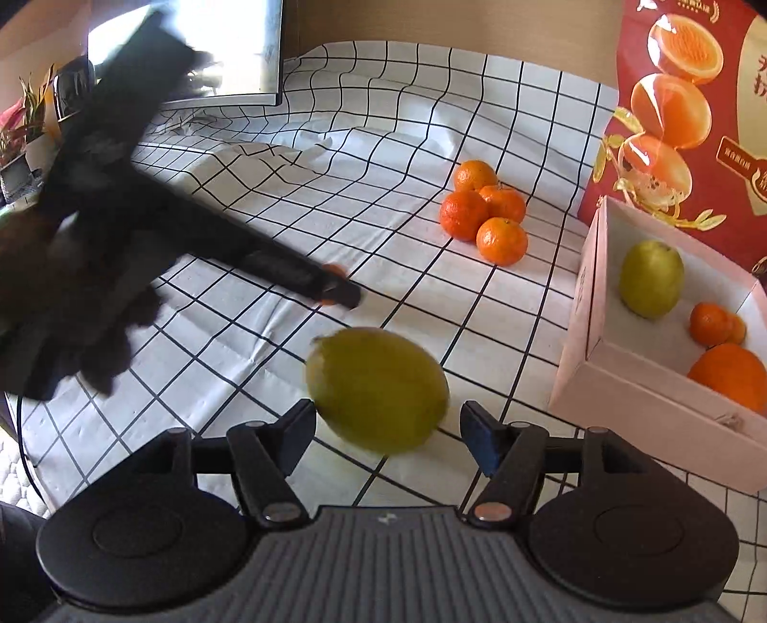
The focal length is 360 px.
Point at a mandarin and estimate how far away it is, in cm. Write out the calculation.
Position in the image: (502, 241)
Opposite edges: (478, 230), (526, 252)
Size in pixels = sqrt((526 - 478)**2 + (252 - 230)**2) = 53 px
Physical size ~ 4.3 cm
Distance from the camera = focal length * physical size / size in pixels = 360 * 4.3 / 53 = 29.2 cm
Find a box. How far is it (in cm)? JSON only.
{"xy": [621, 377], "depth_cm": 15.1}
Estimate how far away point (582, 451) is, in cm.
7.3
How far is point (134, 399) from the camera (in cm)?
19.0
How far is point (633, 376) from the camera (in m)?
0.147
